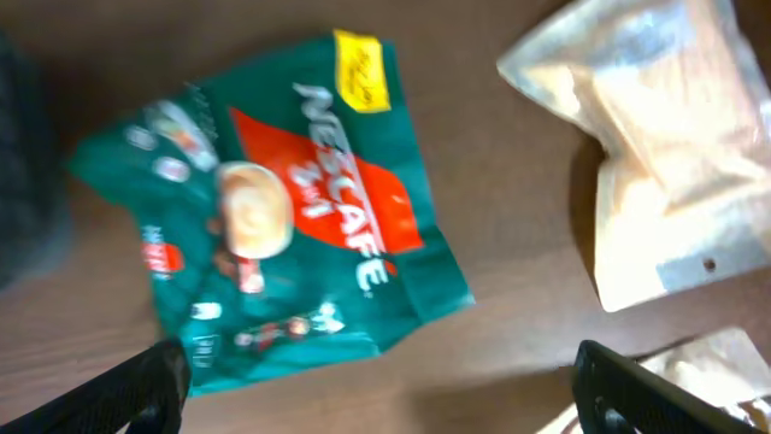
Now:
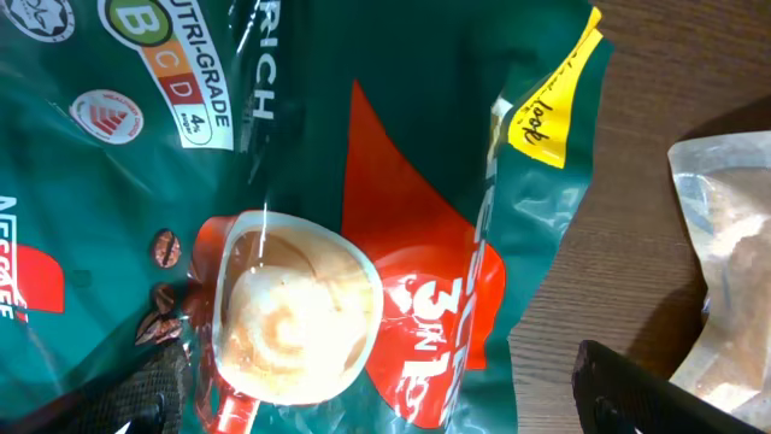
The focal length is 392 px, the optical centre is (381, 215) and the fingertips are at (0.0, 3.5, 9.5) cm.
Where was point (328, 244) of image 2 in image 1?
[249, 170]
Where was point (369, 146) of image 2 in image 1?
[249, 126]
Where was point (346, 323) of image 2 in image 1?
[270, 202]
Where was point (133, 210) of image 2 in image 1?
[194, 212]
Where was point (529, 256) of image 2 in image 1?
[406, 165]
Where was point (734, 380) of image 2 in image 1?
[633, 178]
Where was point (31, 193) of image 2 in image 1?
[163, 222]
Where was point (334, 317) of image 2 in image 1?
[265, 201]
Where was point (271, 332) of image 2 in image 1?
[246, 219]
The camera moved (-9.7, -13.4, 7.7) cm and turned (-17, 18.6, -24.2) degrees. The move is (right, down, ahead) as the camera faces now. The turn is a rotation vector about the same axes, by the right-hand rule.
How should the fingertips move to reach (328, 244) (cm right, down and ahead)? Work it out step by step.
Same point in image 1: (249, 170)
Lens distortion: small
With the camera's turn undone = (249, 170) rotated by (17, -18.6, 24.2) degrees = (131, -76)
Parallax in y = -76 − 244 = -320 px
Pixels from centre = -76 − 215 = -291 px
Depth = (focal length × move down − pixels from centre × move ahead) / parallax = (392 × (-13.4) − (-291) × 7.7) / (-320) = (-5252.8 − (-2240.7)) / (-320) = -3012.1 / (-320) = 9.4 cm
Right of the camera = (x − centre x) × depth / focal length = (328 − 381) × 9.4 / 392 = -1.3 cm
Down from the camera = (y − centre y) × depth / focal length = (244 − 215) × 9.4 / 392 = 0.7 cm
From the fingertips = (right, down, depth) − fingertips = (-1.3, 0.7, 9.4) − (0.0, 3.5, 9.5) = (-1.3, -2.8, -0.1) cm
Is that point where the fingertips would close? no
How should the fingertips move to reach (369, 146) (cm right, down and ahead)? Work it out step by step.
Same point in image 1: (249, 126)
Lens distortion: small
With the camera's turn undone = (249, 126) rotated by (17, -18.6, 24.2) degrees = (150, -137)
Parallax in y = -137 − 146 = -283 px
Pixels from centre = -137 − 215 = -352 px
Depth = (focal length × move down − pixels from centre × move ahead) / parallax = (392 × (-13.4) − (-352) × 7.7) / (-283) = (-5252.8 − (-2710.4)) / (-283) = -2542.4 / (-283) = 9.0 cm
Right of the camera = (x − centre x) × depth / focal length = (369 − 381) × 9.0 / 392 = -0.3 cm
Down from the camera = (y − centre y) × depth / focal length = (146 − 215) × 9.0 / 392 = -1.6 cm
From the fingertips = (right, down, depth) − fingertips = (-0.3, -1.6, 9.0) − (0.0, 3.5, 9.5) = (-0.3, -5.1, -0.5) cm
Is that point where the fingertips would close? no
